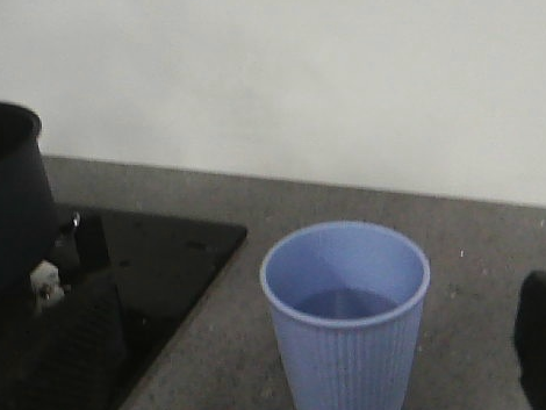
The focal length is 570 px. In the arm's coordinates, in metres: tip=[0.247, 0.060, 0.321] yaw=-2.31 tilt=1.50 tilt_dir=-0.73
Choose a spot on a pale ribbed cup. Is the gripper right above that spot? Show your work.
Pale ribbed cup: at (349, 364)
Where the gripper would land: below the image
Offset right in the image ≈ 0.003 m
Offset up in the image ≈ 0.101 m
Image right, in the arm's axes = (cos(yaw), sin(yaw)) = (cos(-2.31), sin(-2.31)) = (-0.674, -0.739)
Image up, in the arm's axes = (-sin(yaw), cos(yaw)) = (0.739, -0.674)
Move = offset right × image right + offset up × image up = 0.003 × (-0.674, -0.739) + 0.101 × (0.739, -0.674) = (0.073, -0.070) m
Target = tip + move = (0.247, 0.060) + (0.073, -0.070) = (0.320, -0.010) m
Length of the move = √(0.073² + (-0.070)²) = 0.101 m
Lined up (within 0.02 m)? 0.101 ≥ 0.02, so no
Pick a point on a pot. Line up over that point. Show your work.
Pot: at (2, 224)
Where the gripper would land: below the image
Offset right in the image ≈ -0.185 m
Offset up in the image ≈ 0.188 m
Image right, in the arm's axes = (cos(yaw), sin(yaw)) = (cos(-2.31), sin(-2.31)) = (-0.674, -0.739)
Image up, in the arm's axes = (-sin(yaw), cos(yaw)) = (0.739, -0.674)
Move = offset right × image right + offset up × image up = -0.185 × (-0.674, -0.739) + 0.188 × (0.739, -0.674) = (0.264, 0.010) m
Target = tip + move = (0.247, 0.060) + (0.264, 0.010) = (0.511, 0.070) m
Length of the move = √(0.264² + 0.010²) = 0.264 m
Lined up already (within 0.02 m)? 0.264 ≥ 0.02, so no
